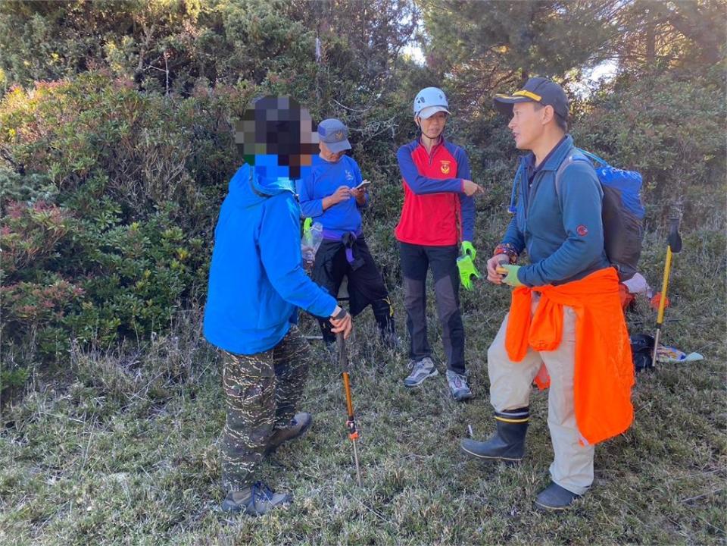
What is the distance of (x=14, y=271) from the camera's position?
13.8 feet

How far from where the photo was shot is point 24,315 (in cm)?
406

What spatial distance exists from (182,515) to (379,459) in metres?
1.15

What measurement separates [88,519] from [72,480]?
432 millimetres

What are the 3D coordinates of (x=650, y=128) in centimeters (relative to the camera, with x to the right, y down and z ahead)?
(381, -192, 723)

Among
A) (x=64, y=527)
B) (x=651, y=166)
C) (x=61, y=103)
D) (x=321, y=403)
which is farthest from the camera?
(x=651, y=166)

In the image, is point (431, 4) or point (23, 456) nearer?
point (23, 456)

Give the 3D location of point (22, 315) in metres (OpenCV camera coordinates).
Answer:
(-2.54, 0.31, 4.05)

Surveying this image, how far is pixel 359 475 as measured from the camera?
3.11m

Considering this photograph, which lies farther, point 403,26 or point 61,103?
point 403,26

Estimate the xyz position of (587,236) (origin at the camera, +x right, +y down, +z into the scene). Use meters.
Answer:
(1.01, -0.17, 2.47)

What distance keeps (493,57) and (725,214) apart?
4.04m

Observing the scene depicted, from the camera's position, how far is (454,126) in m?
8.48

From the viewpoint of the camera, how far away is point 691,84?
7.93 m

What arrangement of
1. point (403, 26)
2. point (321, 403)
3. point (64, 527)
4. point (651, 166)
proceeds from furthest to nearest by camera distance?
1. point (403, 26)
2. point (651, 166)
3. point (321, 403)
4. point (64, 527)

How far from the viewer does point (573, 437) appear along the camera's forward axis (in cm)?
277

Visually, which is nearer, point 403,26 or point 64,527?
point 64,527

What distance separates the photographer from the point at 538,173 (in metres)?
2.71

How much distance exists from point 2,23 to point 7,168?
3.18 m

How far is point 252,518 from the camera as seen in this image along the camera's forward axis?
2.82m

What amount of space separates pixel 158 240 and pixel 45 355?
1298mm

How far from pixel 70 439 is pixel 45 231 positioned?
1.73 meters

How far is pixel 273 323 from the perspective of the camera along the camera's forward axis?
9.12ft
